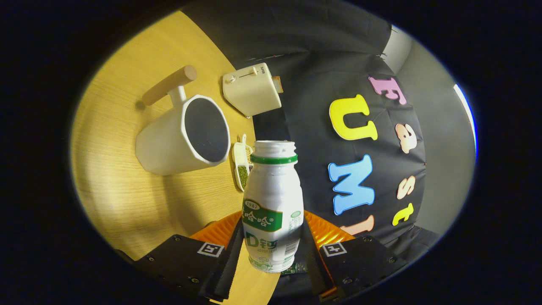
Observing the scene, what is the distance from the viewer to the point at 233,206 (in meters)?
0.334

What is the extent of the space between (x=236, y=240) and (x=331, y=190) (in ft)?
2.550

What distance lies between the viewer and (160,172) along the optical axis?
0.438 ft

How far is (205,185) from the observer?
0.827 feet

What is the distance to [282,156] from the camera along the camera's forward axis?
10.0cm

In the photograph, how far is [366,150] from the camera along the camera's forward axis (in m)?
0.746

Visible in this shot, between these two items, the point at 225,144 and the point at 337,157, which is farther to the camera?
the point at 337,157

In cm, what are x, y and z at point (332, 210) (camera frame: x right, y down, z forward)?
(35.8, 37.4, 75.1)

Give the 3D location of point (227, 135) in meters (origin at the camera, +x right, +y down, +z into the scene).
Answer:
(-0.062, -0.034, 0.172)

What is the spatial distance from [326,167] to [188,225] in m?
0.748

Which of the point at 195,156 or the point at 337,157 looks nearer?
the point at 195,156

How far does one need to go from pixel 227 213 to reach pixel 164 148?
0.245 m

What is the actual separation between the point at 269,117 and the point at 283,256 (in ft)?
2.669

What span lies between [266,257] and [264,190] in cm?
8.7

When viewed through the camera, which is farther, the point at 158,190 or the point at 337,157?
the point at 337,157

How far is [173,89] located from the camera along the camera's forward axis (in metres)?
0.112

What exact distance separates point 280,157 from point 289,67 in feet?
3.553

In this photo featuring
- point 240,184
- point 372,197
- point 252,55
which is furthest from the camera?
point 252,55

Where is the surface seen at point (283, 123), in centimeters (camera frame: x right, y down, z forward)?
(5.5, -23.4, 80.5)

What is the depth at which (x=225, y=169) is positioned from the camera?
360mm

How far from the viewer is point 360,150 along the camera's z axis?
75.1cm

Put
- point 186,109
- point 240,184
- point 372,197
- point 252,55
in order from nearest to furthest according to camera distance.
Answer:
point 186,109 → point 240,184 → point 372,197 → point 252,55

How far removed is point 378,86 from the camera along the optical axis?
74.9cm
